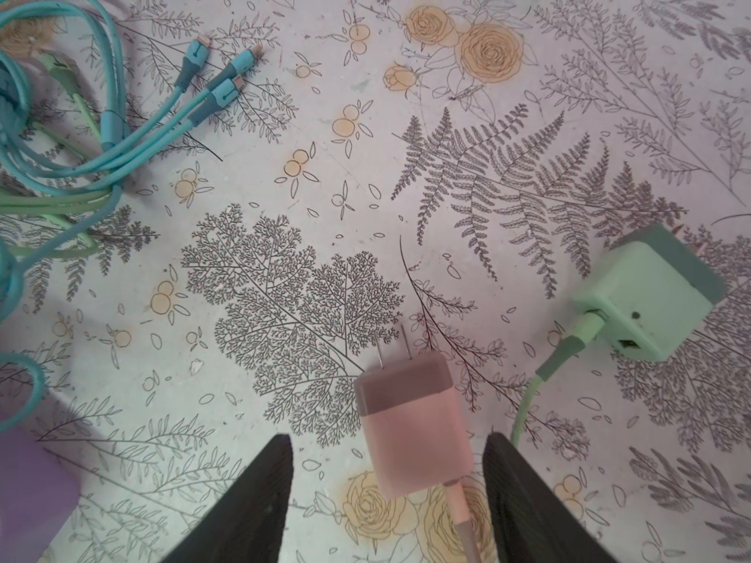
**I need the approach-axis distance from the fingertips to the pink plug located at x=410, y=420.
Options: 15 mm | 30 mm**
30 mm

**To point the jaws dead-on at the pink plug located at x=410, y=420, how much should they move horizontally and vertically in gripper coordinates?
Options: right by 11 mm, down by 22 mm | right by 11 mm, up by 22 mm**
right by 11 mm, down by 22 mm

